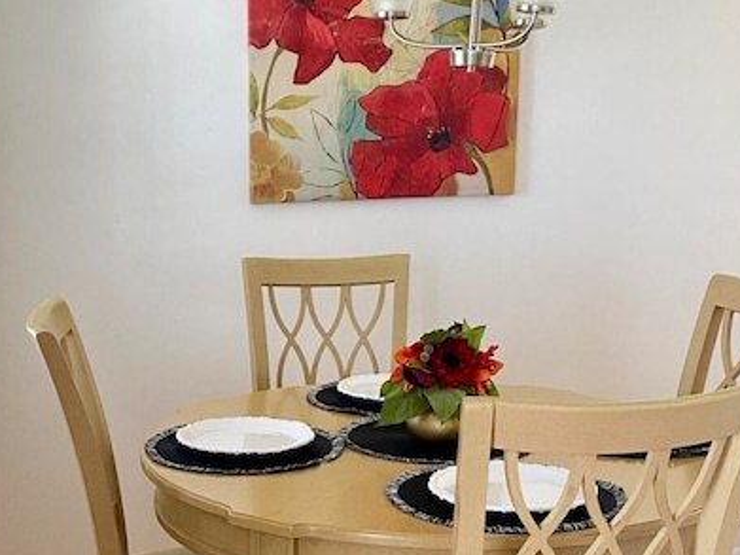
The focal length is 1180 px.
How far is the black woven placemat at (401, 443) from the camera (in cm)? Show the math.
Edge pixels: (345, 433), (456, 454)
Real span ≈ 22.7 cm
Span in pixels = √((456 − 345)² + (454 − 433)²) = 113 px
Distance = focal length × real span ÷ span in pixels = 1180 × 22.7 ÷ 113 = 237.0 cm
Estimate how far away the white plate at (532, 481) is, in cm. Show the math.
Edge pixels: (428, 489), (581, 490)
Real span ≈ 26.5 cm
Span in pixels = √((581 − 428)² + (490 − 489)²) = 153 px
Distance = focal length × real span ÷ span in pixels = 1180 × 26.5 ÷ 153 = 204.4 cm
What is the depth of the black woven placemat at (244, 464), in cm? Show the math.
Edge pixels: (144, 451), (342, 453)
Real span ≈ 37.6 cm
Span in pixels = √((342 − 144)² + (453 − 451)²) = 198 px
Distance = focal length × real span ÷ span in pixels = 1180 × 37.6 ÷ 198 = 224.1 cm
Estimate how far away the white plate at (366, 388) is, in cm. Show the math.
Edge pixels: (337, 382), (386, 382)
Real span ≈ 11.6 cm
Span in pixels = 386 − 337 = 49 px
Distance = focal length × real span ÷ span in pixels = 1180 × 11.6 ÷ 49 = 279.3 cm
